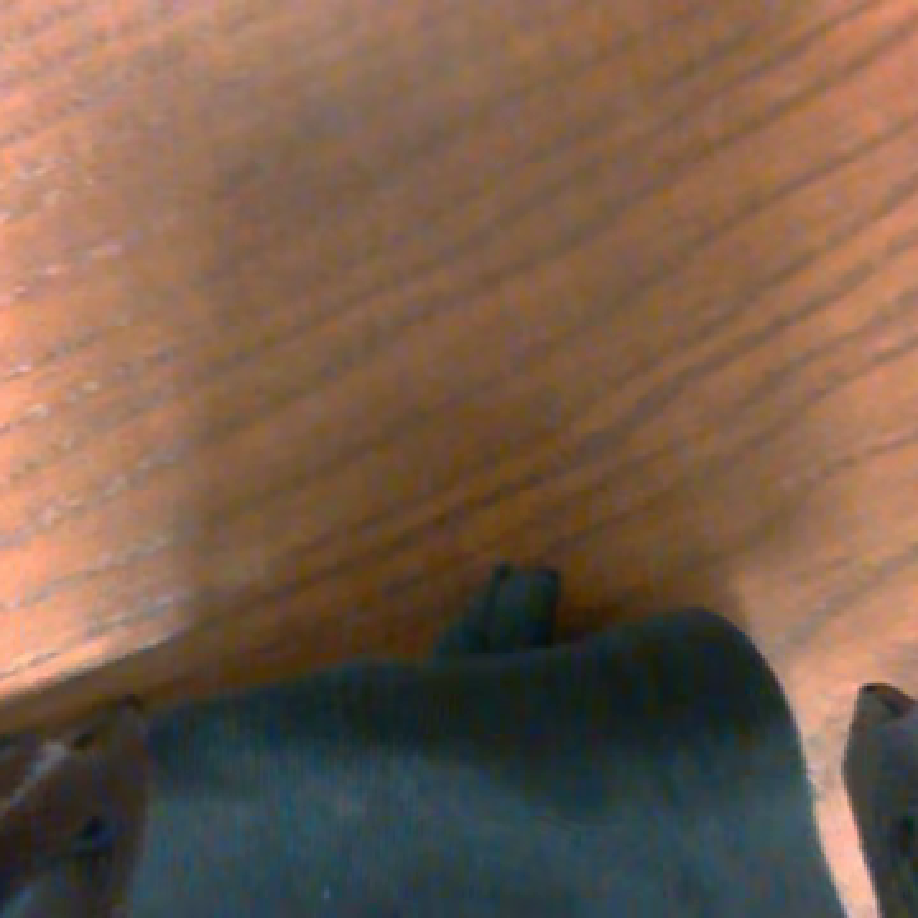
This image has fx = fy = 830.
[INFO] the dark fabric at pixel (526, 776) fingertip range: 0.6in
